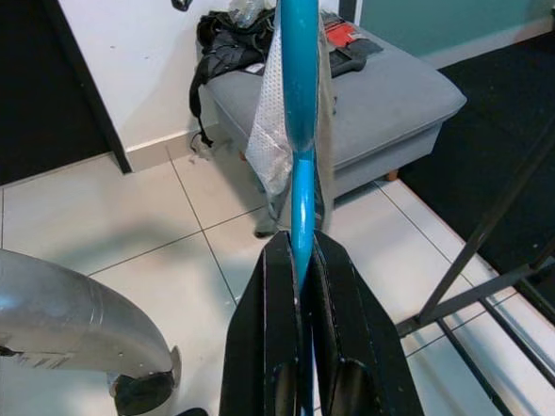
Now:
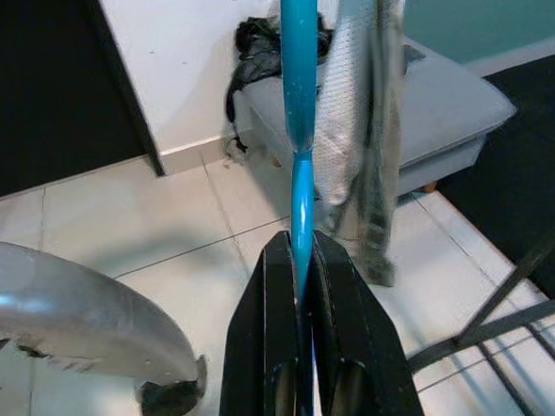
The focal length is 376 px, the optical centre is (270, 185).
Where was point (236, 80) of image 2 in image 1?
[200, 74]
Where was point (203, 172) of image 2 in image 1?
[169, 168]
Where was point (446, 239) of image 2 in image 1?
[407, 224]
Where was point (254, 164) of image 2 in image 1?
[221, 158]
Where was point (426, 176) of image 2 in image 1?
[387, 165]
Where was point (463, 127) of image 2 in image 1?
[418, 117]
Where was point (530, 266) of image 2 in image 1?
[478, 242]
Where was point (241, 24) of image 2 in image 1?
[202, 17]
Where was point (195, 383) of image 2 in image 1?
[170, 374]
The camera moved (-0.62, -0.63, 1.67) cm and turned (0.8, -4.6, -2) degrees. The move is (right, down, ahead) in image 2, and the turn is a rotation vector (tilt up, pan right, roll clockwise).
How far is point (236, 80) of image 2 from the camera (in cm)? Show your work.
Match in image 1: (200, 74)
Lens distortion: small
Corrected for the turn = (200, 74) rotated by (-0.8, 4.6, 2) degrees = (235, 79)
Parallax in x = 235 − 236 = -1 px, too small to triangulate
Estimated depth ≈ 100.2 cm
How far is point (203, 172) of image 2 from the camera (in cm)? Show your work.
Match in image 1: (169, 168)
Lens distortion: small
Corrected for the turn = (169, 168) rotated by (-0.8, 4.6, 2) degrees = (201, 171)
Parallax in x = 201 − 203 = -2 px, too small to triangulate
Estimated depth ≈ 128.2 cm
